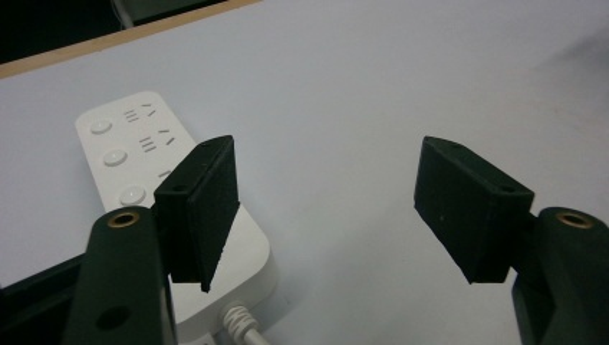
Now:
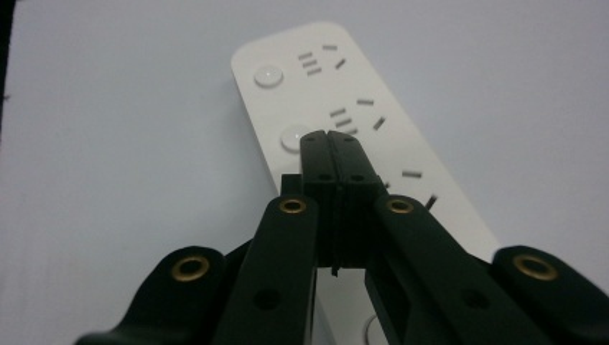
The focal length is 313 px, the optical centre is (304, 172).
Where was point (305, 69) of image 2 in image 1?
[127, 119]
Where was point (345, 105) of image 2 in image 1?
[150, 135]
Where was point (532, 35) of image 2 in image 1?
[300, 86]
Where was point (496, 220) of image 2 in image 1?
[264, 191]
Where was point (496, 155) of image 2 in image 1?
[269, 155]
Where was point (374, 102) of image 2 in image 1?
[169, 130]
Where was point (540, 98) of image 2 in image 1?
[300, 119]
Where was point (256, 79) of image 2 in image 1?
[91, 129]
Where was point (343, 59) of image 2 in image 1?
[154, 110]
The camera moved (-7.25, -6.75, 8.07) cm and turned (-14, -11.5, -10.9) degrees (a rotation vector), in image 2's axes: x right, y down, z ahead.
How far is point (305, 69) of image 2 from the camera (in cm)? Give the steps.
Same point in image 1: (127, 119)
Lens distortion: small
Corrected for the turn = (127, 119) rotated by (14, 11.5, 10.9) degrees = (211, 16)
Parallax in x = 211 - 305 = -94 px
Pixels from centre = 211 - 304 = -93 px
Depth = (focal length × move right - pixels from centre × move ahead) / parallax = (313 × (-7.25) - (-93) × 8.07) / (-94) = (-2269.25 - (-750.51)) / (-94) = -1518.74 / (-94) = 16.2 cm
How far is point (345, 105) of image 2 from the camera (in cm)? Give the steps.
Same point in image 1: (150, 135)
Lens distortion: small
Corrected for the turn = (150, 135) rotated by (14, 11.5, 10.9) degrees = (231, 36)
Parallax in x = 231 - 345 = -114 px
Pixels from centre = 231 - 304 = -73 px
Depth = (focal length × move right - pixels from centre × move ahead) / parallax = (313 × (-7.25) - (-73) × 8.07) / (-114) = (-2269.25 - (-589.11)) / (-114) = -1680.14 / (-114) = 14.7 cm
